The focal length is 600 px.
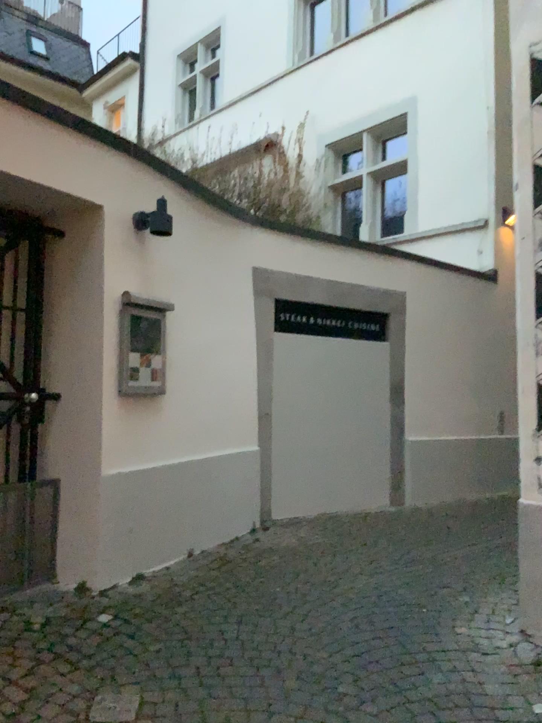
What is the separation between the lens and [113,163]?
11.3 feet

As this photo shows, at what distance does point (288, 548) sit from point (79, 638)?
1807 millimetres

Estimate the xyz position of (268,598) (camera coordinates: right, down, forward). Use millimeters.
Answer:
(-9, 1322, 3260)

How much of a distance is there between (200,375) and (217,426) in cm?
41

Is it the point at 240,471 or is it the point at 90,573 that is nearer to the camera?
the point at 90,573

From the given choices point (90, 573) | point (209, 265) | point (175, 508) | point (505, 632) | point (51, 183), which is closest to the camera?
point (505, 632)

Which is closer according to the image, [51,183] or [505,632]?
[505,632]

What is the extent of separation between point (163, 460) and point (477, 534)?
255 cm

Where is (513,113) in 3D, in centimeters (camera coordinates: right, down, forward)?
(122, -120, 303)

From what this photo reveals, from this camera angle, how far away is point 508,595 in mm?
3336

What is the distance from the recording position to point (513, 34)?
3037mm

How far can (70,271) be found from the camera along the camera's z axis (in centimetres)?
348

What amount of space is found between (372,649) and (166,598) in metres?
1.11

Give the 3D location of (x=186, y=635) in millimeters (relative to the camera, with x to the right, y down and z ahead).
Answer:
(-386, 1302, 2793)

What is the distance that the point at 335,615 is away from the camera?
3.06m

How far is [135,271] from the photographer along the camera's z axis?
3580 mm

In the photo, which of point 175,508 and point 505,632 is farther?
point 175,508

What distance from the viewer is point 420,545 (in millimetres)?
4371

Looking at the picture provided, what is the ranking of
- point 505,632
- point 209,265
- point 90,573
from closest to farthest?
point 505,632, point 90,573, point 209,265

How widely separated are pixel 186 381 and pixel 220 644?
5.85 ft

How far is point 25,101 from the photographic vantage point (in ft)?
9.67

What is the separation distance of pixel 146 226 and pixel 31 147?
76 centimetres

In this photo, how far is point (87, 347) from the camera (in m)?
3.38
